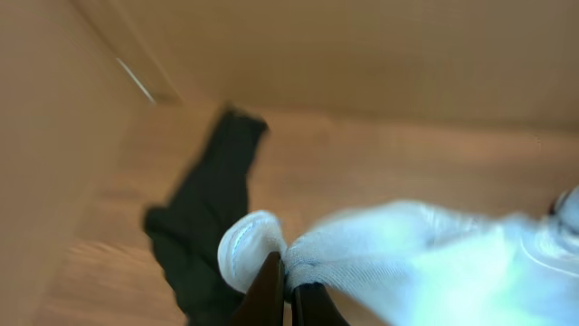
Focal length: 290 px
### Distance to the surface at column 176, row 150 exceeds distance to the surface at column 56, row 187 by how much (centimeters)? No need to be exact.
14 centimetres

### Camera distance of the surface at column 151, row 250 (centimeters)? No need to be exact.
59 centimetres

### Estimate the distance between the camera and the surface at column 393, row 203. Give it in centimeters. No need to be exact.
59 centimetres

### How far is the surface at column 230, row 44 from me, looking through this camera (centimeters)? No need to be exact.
56 centimetres

